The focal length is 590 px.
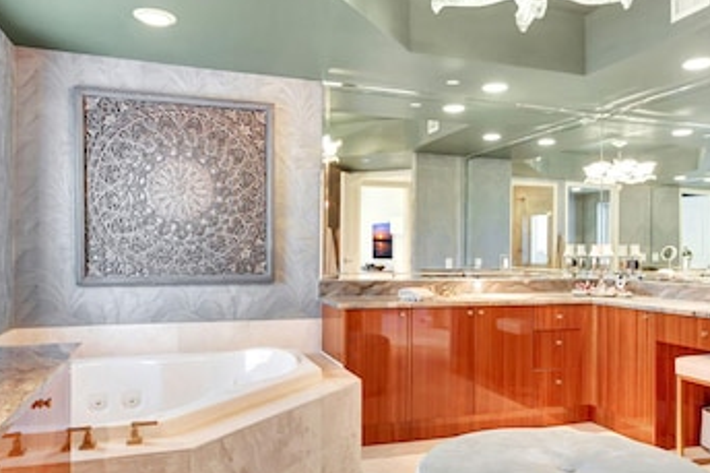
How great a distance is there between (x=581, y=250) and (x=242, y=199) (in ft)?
8.18

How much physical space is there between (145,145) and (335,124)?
119cm

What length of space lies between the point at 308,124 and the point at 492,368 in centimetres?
193

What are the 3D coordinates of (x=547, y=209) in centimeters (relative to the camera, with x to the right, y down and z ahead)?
(145, -20, 432)

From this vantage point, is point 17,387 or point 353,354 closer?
point 17,387

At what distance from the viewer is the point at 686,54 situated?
10.1 ft

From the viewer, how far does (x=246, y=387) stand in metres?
2.58

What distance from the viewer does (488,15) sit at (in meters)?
3.31

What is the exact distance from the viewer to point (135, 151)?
351 cm

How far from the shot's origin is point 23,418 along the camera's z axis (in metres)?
1.37

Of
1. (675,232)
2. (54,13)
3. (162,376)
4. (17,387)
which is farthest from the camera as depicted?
(675,232)

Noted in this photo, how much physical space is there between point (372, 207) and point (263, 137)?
35.2 inches

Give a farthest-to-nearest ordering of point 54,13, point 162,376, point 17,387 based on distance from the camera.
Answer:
point 162,376 → point 54,13 → point 17,387

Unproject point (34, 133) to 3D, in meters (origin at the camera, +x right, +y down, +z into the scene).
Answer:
(-1.76, -0.58, 3.40)

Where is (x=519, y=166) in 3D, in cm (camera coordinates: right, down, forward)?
(123, -53, 431)

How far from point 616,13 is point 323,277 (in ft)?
7.83

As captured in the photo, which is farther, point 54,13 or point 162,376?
point 162,376

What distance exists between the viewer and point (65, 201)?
11.4ft

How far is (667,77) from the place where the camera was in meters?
3.49

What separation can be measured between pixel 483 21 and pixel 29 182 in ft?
8.86

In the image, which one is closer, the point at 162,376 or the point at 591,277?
the point at 162,376

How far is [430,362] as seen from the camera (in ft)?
11.6

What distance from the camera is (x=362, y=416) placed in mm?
3392
